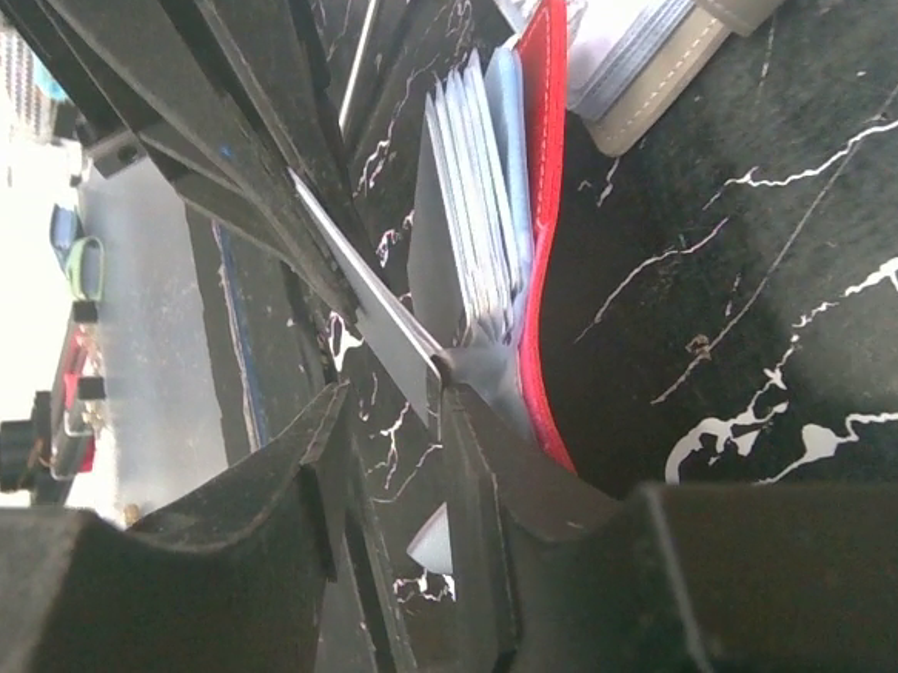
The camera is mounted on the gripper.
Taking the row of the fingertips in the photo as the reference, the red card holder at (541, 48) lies above it.
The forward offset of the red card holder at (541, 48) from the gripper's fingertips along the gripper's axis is 4.9 cm.
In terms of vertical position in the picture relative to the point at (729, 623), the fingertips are further up.
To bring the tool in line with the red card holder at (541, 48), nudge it right.
